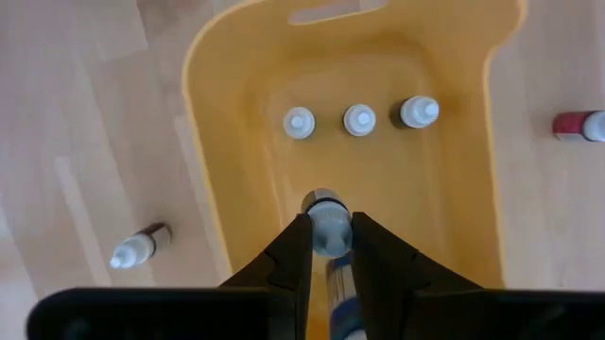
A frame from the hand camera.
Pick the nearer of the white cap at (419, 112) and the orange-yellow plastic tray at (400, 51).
the white cap
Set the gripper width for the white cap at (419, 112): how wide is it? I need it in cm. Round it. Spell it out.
two centimetres
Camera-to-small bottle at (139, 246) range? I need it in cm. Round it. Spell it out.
nineteen centimetres
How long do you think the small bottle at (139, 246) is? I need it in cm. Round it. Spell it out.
four centimetres
